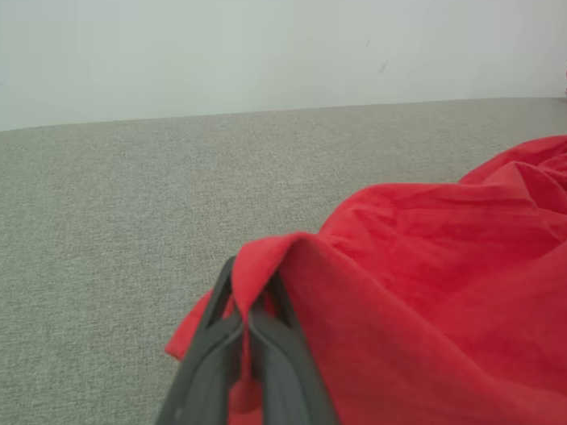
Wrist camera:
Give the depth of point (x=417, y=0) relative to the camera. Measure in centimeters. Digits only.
56.8
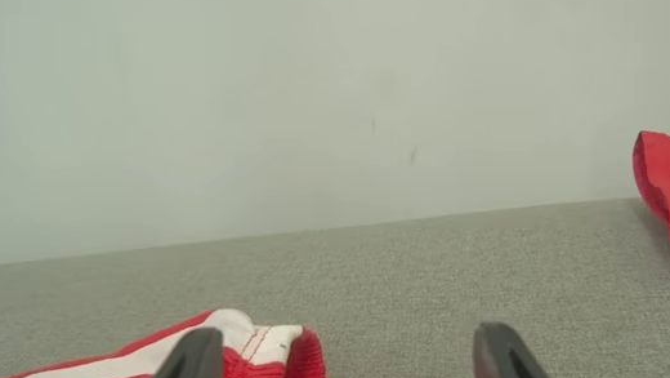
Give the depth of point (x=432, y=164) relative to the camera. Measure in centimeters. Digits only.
58.5
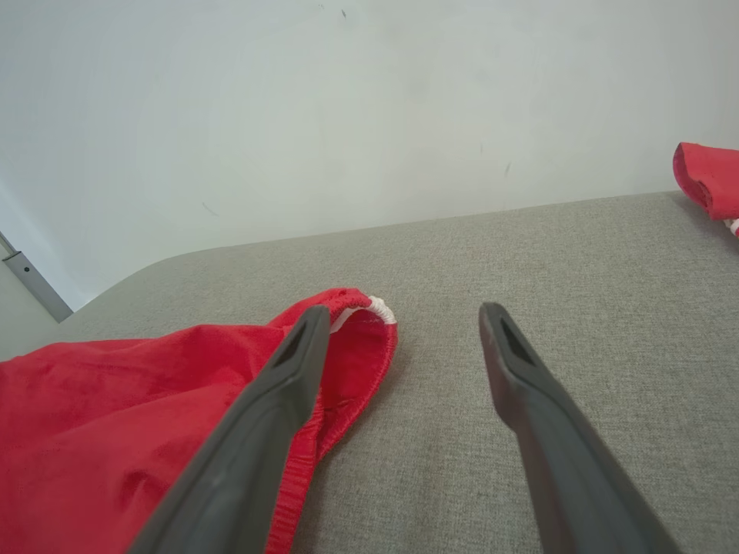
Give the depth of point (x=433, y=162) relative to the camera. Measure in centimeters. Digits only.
53.9
